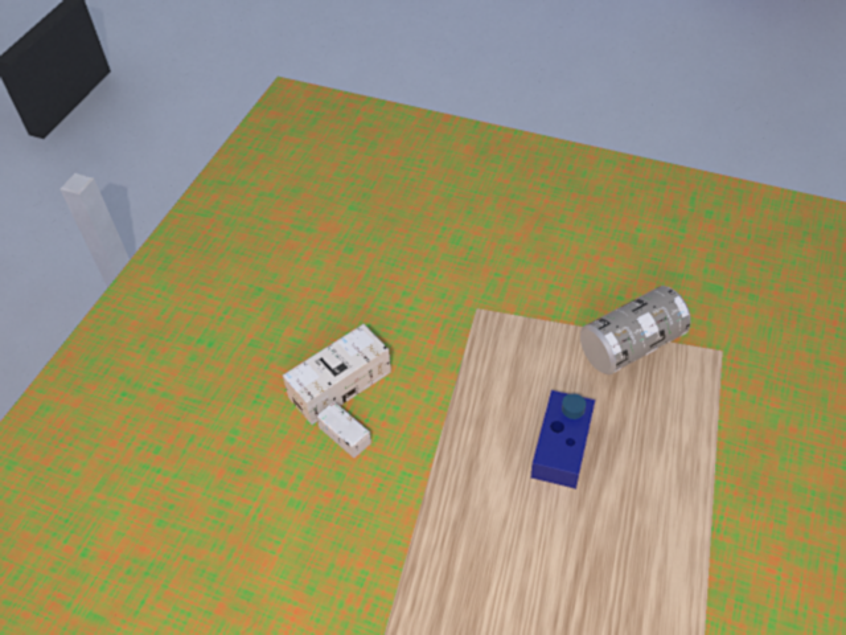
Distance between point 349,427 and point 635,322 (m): 0.357 m
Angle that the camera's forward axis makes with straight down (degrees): 39 degrees
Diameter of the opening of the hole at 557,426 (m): 0.016 m
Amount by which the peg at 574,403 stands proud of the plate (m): 0.013 m
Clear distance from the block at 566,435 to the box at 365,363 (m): 0.197 m
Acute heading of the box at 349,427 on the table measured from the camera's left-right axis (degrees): 44 degrees
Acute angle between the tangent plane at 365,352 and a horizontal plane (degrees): 1 degree
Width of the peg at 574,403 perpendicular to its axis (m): 0.026 m
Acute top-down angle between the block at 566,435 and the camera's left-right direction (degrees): 73 degrees
